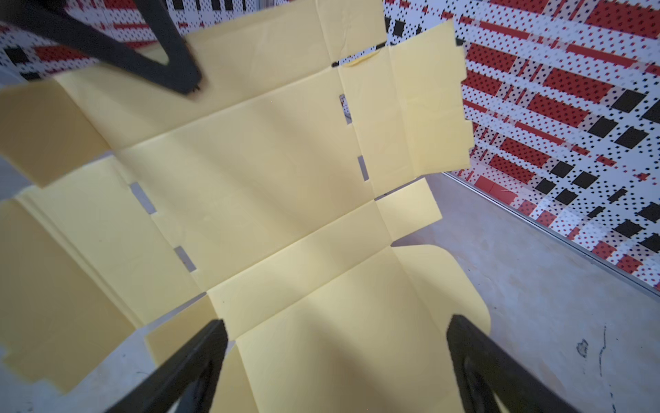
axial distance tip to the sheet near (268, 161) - 91 mm
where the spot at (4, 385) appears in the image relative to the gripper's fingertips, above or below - below
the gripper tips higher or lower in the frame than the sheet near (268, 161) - lower
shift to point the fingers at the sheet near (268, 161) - left: 43 mm; up: 40 mm
